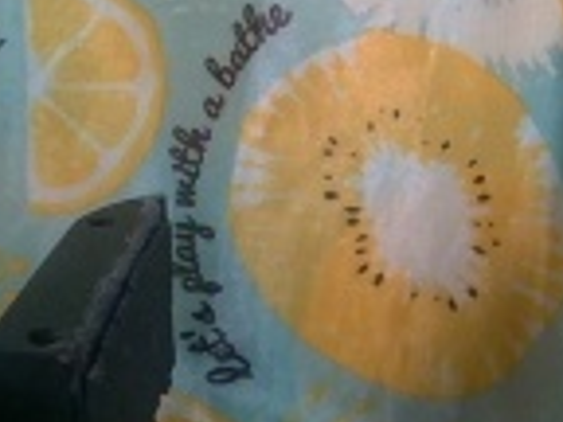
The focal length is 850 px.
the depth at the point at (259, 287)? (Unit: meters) about 0.103 m
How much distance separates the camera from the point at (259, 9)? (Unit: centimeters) about 10.9 cm
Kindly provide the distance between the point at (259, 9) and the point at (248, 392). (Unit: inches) about 1.9 in
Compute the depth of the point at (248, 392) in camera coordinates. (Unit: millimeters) about 100 mm
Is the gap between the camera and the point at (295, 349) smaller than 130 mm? yes
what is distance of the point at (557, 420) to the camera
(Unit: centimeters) about 10.1 cm
